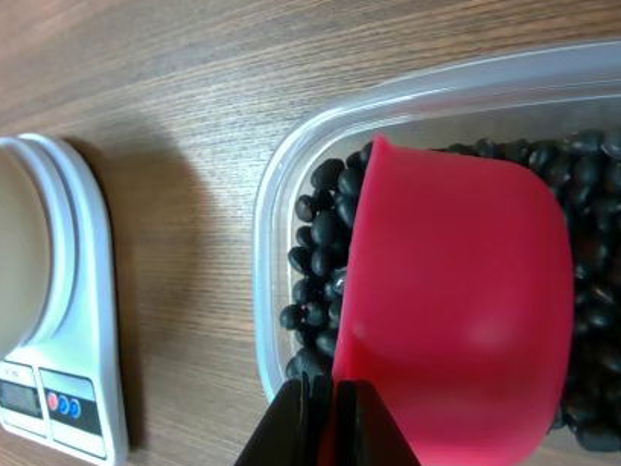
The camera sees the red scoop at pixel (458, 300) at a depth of 113 mm.
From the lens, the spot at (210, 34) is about 270 mm away.
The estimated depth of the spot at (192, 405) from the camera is 294 mm.
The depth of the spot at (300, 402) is 81 mm.
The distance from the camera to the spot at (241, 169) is 263 mm.
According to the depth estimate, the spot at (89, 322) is 309 mm from the camera.
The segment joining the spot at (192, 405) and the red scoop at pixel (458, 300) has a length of 225 mm.
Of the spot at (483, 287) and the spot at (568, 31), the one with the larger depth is the spot at (568, 31).
